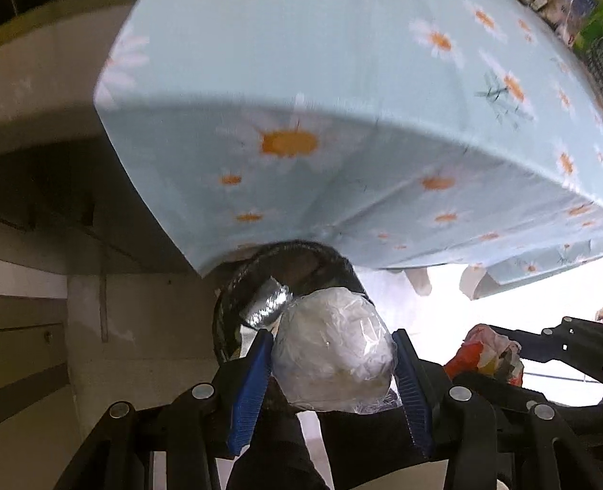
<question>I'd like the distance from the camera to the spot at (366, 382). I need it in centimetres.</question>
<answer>8.9 cm</answer>
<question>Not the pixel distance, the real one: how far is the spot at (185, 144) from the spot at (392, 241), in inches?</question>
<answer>12.4 in</answer>
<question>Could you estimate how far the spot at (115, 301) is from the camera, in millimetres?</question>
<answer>789 mm</answer>
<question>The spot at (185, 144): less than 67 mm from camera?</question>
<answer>No</answer>
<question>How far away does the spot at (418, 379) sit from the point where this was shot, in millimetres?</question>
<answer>78 mm</answer>
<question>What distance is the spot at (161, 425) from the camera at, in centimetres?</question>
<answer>6.5 cm</answer>
